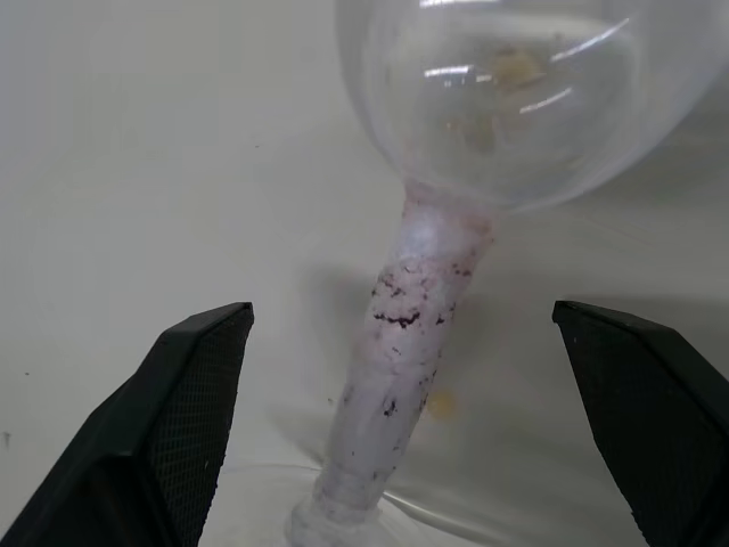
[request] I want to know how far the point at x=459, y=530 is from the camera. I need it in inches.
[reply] 5.0 in.
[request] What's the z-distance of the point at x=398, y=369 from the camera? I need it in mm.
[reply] 88 mm.
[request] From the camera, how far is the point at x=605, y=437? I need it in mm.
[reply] 84 mm.
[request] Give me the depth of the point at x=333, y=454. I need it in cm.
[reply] 10.4 cm.
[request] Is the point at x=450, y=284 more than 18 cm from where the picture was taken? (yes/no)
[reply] No.
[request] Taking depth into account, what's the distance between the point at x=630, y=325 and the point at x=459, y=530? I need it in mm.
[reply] 82 mm.
